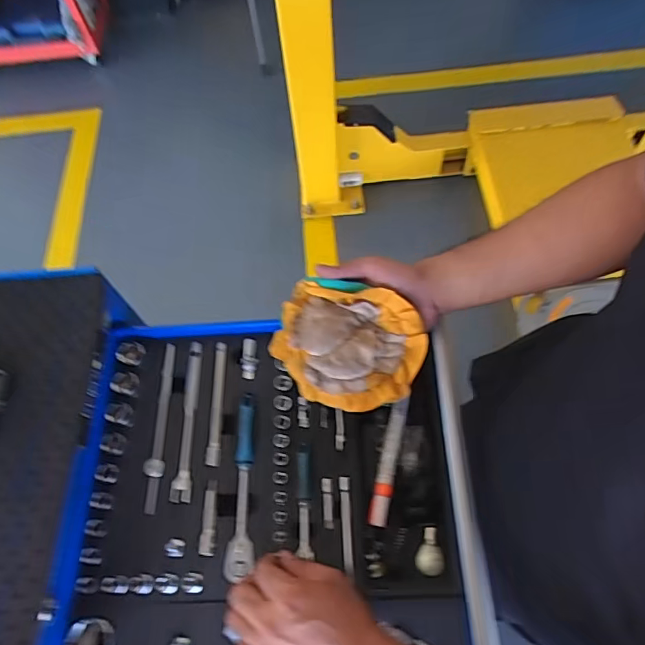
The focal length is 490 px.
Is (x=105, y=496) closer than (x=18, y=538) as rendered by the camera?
No

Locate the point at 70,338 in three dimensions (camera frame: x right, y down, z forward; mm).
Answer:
(-270, 17, 522)

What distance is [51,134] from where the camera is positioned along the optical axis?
2253mm

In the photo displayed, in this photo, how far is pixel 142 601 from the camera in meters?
0.478

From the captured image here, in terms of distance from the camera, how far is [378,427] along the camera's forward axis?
55.3 centimetres

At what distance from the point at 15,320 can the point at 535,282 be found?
55.5cm

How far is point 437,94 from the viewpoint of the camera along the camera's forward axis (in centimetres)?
227.5

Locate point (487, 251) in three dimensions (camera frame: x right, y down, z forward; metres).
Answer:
(0.171, -0.073, 0.504)

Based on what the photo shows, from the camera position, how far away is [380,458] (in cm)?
54.1

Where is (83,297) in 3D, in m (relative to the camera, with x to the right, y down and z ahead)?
(-0.263, -0.027, 0.538)

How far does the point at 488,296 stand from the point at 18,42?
8.254 feet

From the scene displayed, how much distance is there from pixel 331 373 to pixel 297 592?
0.199 meters

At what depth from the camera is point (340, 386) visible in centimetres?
49.8

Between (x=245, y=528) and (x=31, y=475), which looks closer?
(x=31, y=475)

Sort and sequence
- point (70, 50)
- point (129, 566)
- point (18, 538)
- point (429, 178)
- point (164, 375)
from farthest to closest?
point (70, 50)
point (429, 178)
point (164, 375)
point (129, 566)
point (18, 538)

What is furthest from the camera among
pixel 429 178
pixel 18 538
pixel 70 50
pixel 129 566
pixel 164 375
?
pixel 70 50

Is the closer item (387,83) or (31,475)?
(31,475)

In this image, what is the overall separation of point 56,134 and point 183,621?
2404 mm

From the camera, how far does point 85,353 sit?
0.523m

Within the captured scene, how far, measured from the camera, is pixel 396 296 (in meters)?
0.507

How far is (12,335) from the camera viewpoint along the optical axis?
52.5 centimetres

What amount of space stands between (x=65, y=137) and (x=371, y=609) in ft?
8.214

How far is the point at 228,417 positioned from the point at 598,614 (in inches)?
15.19
